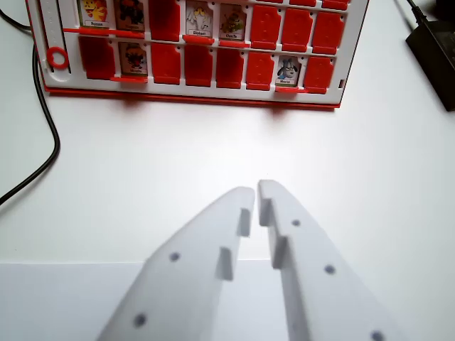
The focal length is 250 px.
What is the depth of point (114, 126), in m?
0.245
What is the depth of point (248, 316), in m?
0.197
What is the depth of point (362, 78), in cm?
30.5
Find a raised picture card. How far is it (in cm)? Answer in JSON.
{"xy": [94, 12], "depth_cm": 21.8}
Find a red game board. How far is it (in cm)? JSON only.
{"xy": [191, 95], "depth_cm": 25.7}
